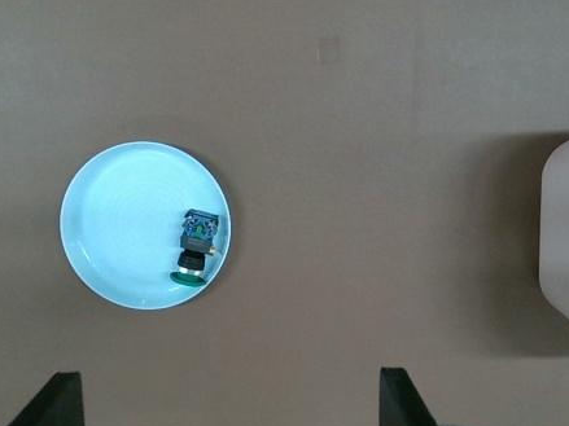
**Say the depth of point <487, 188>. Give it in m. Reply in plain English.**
Estimated at 0.556 m.

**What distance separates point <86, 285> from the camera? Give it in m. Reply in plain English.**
Roughly 0.565 m.

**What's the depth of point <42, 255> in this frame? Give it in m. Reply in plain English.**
Looks like 0.559 m.

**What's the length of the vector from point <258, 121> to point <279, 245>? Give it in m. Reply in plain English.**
approx 0.139 m

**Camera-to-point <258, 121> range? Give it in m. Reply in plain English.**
Around 0.539 m.

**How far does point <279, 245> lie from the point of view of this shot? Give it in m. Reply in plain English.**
It's 0.562 m away.

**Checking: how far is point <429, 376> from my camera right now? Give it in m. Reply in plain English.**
Approximately 0.590 m.

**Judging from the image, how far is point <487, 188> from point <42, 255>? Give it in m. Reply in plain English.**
It's about 0.502 m.

